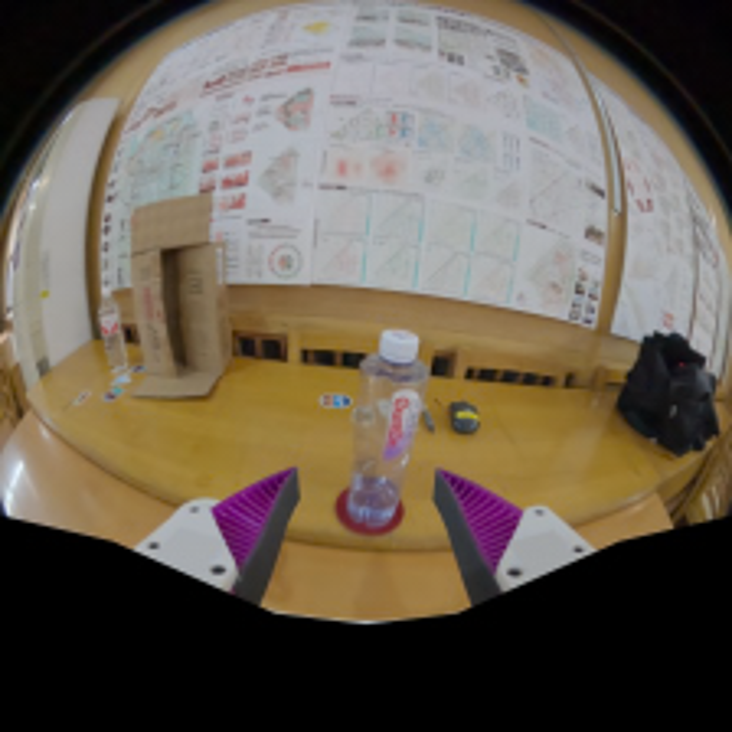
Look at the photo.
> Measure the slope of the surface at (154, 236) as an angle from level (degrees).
89
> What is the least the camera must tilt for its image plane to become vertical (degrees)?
26
